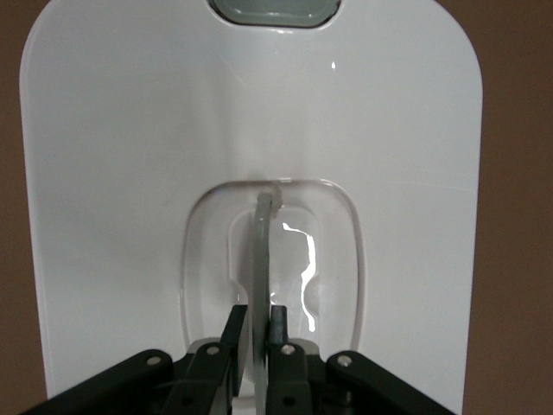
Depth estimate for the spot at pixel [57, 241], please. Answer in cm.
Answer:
About 15.6 cm.
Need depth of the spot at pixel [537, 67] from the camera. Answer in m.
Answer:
About 0.343 m.
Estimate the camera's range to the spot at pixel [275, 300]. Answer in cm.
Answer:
About 18.5 cm.
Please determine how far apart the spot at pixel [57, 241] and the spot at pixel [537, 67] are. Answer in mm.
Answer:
About 445 mm.
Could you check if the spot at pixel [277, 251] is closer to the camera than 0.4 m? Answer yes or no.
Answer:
Yes.
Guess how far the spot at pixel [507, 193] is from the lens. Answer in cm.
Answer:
About 35.4 cm.
